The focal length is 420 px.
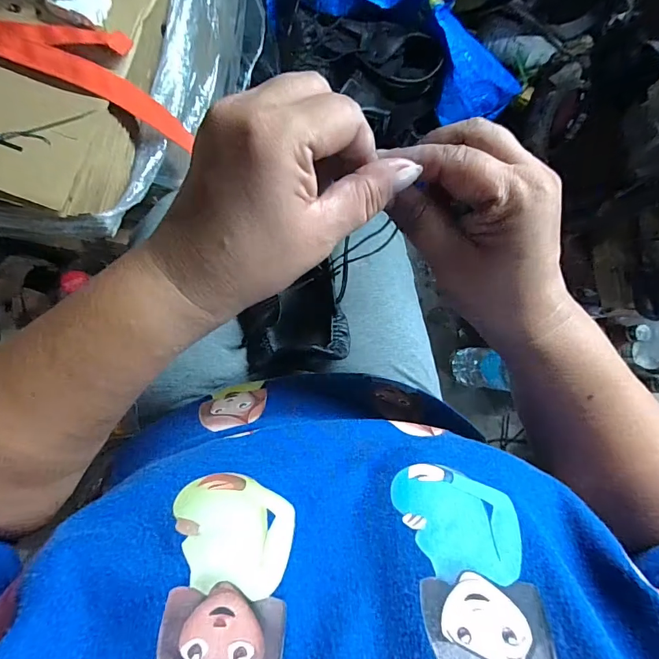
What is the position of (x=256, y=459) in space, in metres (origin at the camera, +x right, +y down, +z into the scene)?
(-0.036, 0.064, 0.204)

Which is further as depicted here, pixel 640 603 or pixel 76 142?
pixel 76 142

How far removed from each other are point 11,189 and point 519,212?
14.55 inches

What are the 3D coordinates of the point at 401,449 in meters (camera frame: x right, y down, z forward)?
(0.036, 0.061, 0.214)

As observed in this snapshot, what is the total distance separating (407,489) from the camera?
0.628ft

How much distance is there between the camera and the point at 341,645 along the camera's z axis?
0.148 metres

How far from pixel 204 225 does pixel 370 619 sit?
0.164m

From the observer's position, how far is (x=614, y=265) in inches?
21.84

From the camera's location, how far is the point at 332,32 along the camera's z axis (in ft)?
2.248

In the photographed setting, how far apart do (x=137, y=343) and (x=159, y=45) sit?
357 millimetres

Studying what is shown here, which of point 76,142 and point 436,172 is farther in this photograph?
point 76,142

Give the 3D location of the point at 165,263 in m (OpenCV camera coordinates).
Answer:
(-0.071, -0.028, 0.178)

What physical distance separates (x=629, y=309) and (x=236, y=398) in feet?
1.702

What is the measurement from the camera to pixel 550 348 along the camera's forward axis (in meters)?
0.226

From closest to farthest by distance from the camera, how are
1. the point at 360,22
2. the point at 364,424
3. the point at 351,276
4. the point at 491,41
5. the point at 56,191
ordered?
the point at 364,424, the point at 56,191, the point at 351,276, the point at 360,22, the point at 491,41

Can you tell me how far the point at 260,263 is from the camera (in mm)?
173

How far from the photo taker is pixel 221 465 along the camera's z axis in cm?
20.0

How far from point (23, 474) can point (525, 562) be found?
22.0 cm

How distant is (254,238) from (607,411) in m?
0.209

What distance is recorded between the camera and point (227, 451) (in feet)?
0.694

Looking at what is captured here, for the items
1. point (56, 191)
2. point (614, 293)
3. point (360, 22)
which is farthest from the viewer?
point (360, 22)

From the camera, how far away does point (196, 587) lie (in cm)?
15.0

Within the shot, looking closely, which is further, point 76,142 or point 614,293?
point 614,293
